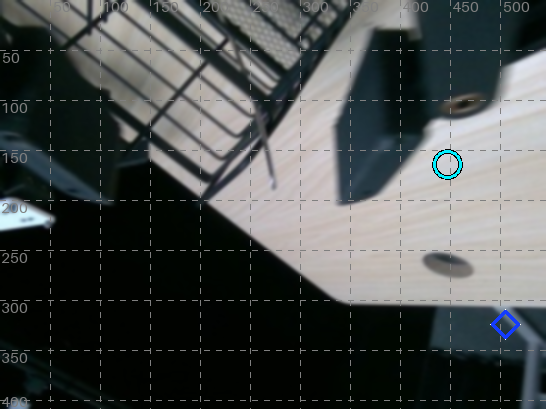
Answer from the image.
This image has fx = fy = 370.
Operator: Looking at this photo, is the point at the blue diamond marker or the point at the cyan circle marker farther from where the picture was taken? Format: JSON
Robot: {"answer": "point at the blue diamond marker"}
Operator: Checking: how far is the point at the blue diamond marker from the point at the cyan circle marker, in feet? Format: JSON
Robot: {"answer_ft": 5.9}
